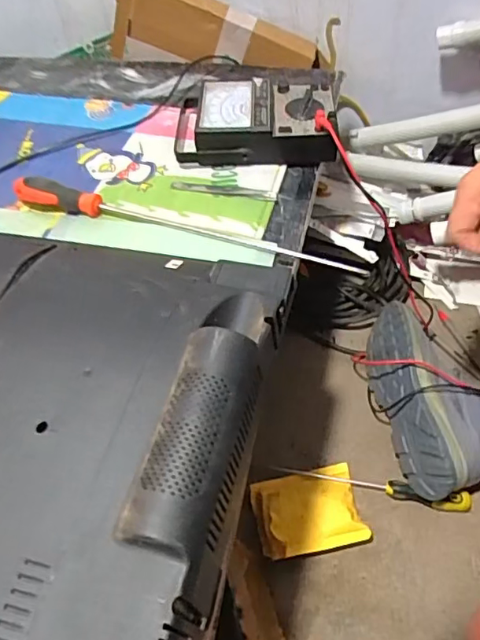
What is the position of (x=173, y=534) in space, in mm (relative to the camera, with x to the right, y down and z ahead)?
(-37, 118, 313)

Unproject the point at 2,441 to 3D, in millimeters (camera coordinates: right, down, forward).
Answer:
(-155, 78, 367)

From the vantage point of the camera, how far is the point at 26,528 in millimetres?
334

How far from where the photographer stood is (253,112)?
0.597 metres

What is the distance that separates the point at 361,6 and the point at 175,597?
0.778 m

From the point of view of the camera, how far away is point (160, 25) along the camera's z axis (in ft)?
2.425

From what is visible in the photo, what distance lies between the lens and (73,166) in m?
0.639

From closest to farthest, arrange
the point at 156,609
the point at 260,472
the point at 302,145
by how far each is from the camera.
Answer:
the point at 156,609, the point at 302,145, the point at 260,472

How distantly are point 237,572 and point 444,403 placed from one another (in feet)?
1.049

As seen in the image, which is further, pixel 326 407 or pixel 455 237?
pixel 326 407

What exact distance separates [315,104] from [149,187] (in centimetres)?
21.9

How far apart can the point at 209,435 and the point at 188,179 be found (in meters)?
0.356

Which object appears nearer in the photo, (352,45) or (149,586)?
(149,586)

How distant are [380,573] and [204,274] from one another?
42.0 cm

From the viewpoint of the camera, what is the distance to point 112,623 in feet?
0.983

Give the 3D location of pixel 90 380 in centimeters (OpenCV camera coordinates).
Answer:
(-10.3, 4.1, 38.6)

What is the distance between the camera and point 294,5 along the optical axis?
0.778 metres

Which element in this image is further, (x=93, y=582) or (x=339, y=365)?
(x=339, y=365)

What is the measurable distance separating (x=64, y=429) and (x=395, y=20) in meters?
0.727

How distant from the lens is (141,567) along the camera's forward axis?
31.2cm

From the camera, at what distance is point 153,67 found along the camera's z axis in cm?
77.3

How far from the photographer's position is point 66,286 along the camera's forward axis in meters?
0.443

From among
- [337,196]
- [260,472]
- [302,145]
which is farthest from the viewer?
[337,196]
